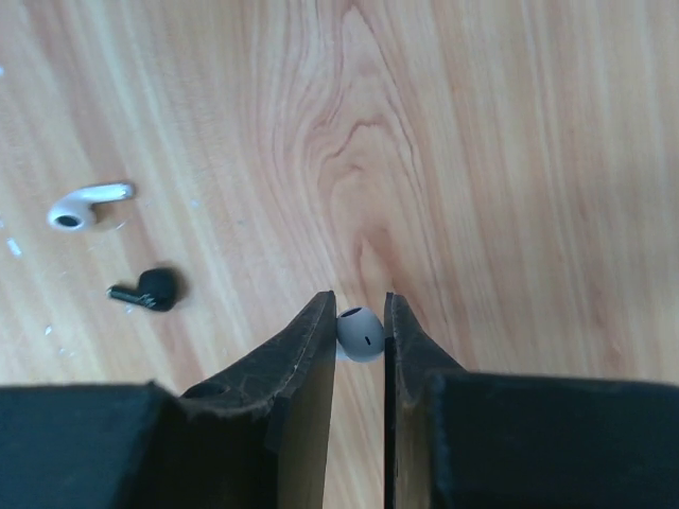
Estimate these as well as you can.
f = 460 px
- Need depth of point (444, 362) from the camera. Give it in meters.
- 0.088 meters
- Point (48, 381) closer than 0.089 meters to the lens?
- No
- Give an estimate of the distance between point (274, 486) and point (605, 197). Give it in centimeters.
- 15.7 centimeters
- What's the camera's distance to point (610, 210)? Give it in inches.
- 6.3 inches
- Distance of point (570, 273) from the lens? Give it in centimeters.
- 16.8 centimeters
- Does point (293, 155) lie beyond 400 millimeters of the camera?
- No
